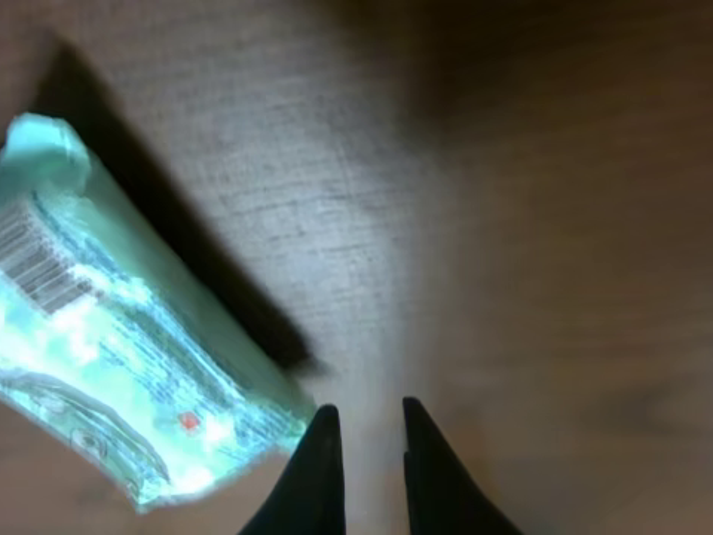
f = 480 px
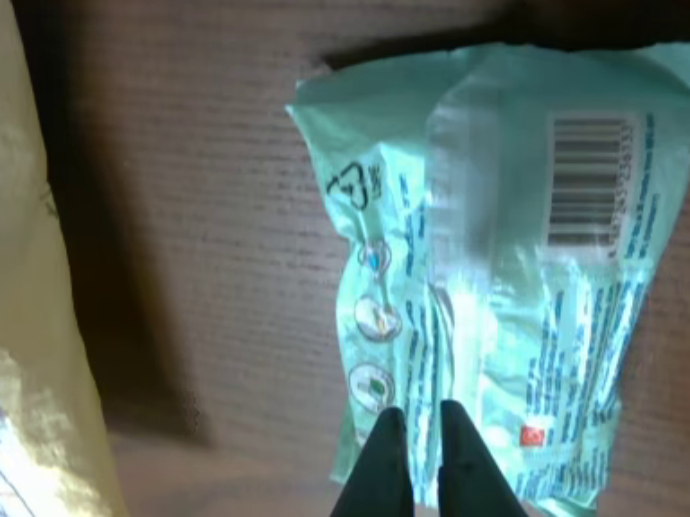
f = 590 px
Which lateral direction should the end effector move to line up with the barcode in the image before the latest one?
left
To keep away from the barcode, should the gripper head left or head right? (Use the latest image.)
left
